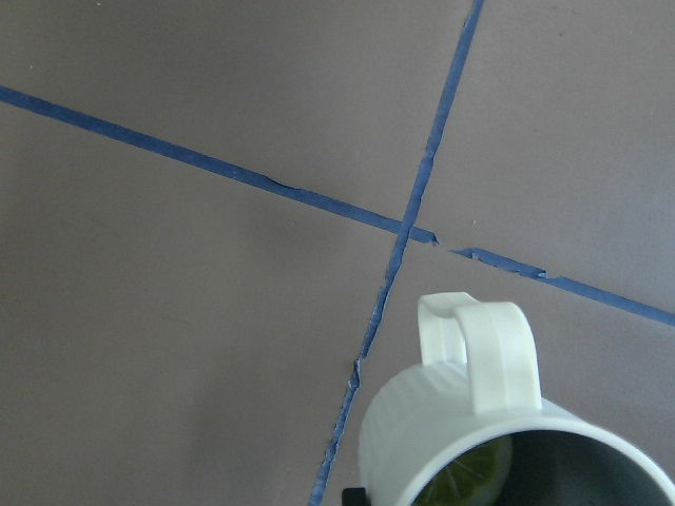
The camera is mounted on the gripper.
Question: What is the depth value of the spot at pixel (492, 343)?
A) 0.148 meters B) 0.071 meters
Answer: A

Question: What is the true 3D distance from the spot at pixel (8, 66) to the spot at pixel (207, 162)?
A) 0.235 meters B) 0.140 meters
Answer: B

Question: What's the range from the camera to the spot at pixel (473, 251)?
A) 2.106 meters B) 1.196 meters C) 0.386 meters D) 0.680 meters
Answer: C

